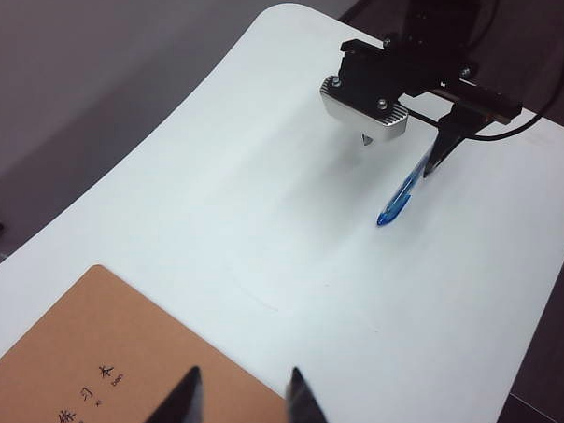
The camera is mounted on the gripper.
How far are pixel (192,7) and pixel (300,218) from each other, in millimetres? Best guess: 694 millimetres.
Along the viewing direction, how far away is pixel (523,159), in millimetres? Its depth is about 479 millimetres.
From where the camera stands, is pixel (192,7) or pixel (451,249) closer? Pixel (451,249) is the nearer one.
